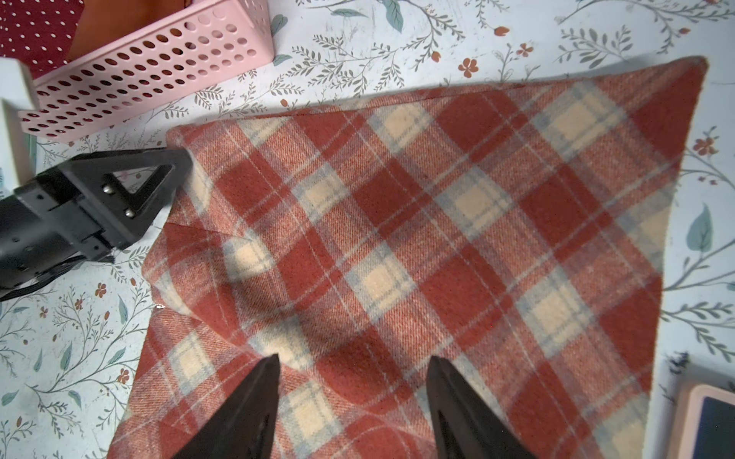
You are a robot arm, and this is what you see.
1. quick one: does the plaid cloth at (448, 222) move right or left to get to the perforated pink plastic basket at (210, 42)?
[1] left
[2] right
1
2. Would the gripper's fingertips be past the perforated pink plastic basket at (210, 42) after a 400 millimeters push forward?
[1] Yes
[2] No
1
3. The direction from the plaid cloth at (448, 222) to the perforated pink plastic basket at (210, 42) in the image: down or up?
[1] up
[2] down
1
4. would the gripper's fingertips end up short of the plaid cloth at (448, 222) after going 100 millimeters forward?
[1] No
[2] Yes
2
